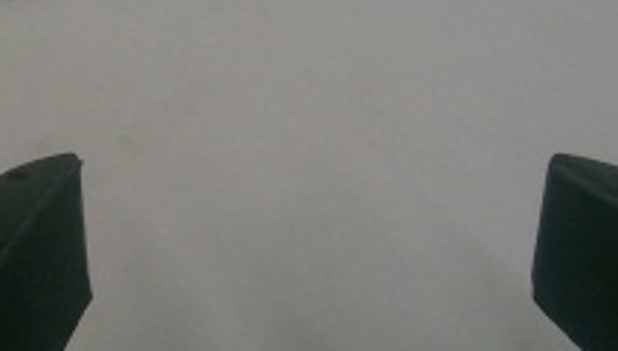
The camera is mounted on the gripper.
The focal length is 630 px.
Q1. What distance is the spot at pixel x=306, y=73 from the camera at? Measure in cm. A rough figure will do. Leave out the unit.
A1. 20

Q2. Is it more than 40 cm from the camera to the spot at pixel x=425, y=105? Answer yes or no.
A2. no

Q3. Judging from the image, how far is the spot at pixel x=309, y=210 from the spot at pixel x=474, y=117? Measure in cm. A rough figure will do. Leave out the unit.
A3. 6

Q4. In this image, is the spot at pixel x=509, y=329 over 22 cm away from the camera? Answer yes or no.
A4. no

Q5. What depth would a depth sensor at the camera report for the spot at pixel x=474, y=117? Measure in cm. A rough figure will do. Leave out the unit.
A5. 19

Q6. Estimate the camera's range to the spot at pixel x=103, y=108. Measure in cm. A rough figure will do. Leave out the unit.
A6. 18

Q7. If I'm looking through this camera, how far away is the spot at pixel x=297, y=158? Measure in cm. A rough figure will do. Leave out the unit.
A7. 17

